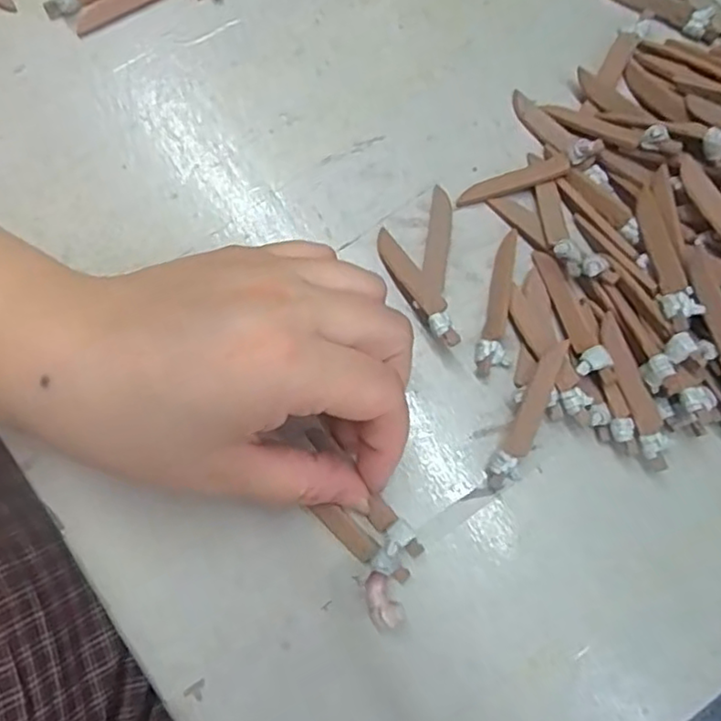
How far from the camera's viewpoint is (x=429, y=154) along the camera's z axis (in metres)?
0.27

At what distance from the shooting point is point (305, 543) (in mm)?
240

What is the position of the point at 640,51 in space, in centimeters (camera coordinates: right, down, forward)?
(11.8, -13.0, 27.3)

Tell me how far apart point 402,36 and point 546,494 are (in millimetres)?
203

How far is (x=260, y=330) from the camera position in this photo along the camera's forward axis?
18.5 cm

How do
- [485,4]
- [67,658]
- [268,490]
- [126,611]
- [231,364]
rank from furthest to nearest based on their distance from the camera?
[67,658] → [485,4] → [126,611] → [268,490] → [231,364]

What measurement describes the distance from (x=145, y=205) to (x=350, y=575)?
16.8 cm

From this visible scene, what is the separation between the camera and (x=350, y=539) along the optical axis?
24.0 cm

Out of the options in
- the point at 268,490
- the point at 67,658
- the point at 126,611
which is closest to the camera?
the point at 268,490

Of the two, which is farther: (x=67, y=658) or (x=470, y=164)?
(x=67, y=658)

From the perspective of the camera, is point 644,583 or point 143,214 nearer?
point 644,583

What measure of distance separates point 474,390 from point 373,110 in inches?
4.95

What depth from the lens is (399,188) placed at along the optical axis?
0.879 ft

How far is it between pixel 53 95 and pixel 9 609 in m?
0.23

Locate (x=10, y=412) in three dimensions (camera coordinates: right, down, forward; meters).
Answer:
(-0.104, 0.015, 0.193)

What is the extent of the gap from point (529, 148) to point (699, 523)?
162 millimetres

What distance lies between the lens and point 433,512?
24.3 centimetres

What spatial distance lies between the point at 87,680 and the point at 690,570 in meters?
0.28

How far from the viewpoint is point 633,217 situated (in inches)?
9.82

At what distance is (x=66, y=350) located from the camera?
18.8cm

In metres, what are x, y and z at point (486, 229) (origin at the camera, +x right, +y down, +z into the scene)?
(0.052, -0.054, 0.265)

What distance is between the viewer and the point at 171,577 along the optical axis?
23.8 cm

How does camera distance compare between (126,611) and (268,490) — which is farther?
(126,611)
